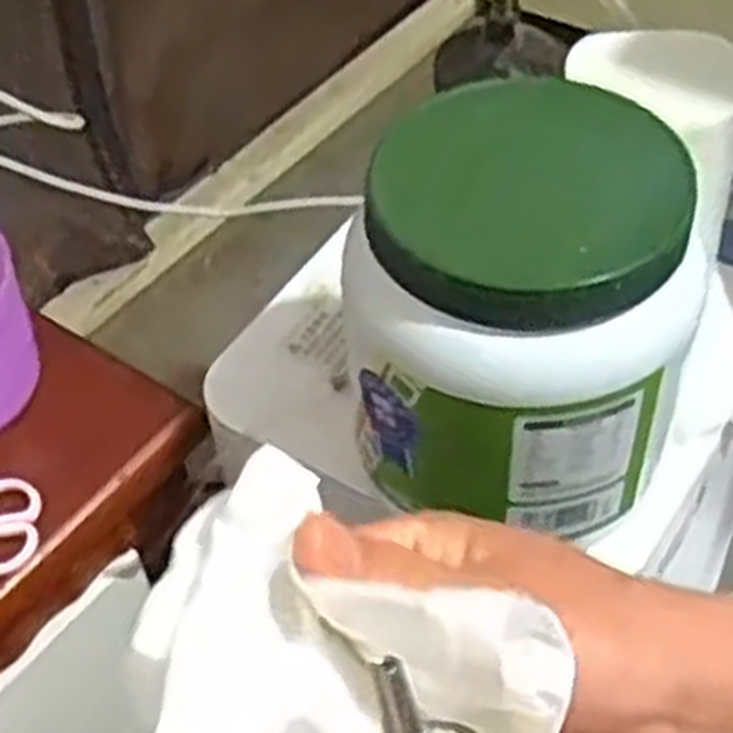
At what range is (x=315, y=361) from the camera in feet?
2.00

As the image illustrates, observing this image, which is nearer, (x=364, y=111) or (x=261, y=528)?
(x=261, y=528)

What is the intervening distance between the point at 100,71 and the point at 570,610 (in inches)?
40.81

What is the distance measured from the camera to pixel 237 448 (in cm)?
59.3

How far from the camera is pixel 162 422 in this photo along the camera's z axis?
0.61 metres

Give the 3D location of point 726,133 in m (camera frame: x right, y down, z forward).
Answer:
(0.156, -0.100, 0.527)

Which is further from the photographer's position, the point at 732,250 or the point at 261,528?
the point at 732,250

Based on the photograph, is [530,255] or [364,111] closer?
[530,255]

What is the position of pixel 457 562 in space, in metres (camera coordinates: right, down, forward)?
(0.024, 0.052, 0.310)

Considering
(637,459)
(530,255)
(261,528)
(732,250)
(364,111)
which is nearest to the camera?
(261,528)

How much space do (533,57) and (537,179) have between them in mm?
248

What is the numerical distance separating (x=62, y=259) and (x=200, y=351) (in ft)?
0.56

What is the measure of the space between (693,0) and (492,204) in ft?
2.81

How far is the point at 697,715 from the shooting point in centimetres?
30.4

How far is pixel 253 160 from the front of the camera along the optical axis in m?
1.34

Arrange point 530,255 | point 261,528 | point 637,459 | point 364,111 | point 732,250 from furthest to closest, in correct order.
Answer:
point 364,111, point 732,250, point 637,459, point 530,255, point 261,528

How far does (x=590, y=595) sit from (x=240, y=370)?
1.087 feet

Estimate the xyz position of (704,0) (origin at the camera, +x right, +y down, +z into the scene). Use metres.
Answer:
(0.329, -0.354, 1.193)

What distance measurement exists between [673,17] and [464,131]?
2.785 ft

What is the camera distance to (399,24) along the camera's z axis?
1.35 metres

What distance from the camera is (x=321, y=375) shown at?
0.60 m

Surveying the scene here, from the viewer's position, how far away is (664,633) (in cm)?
30.3

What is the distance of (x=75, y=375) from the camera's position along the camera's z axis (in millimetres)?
632
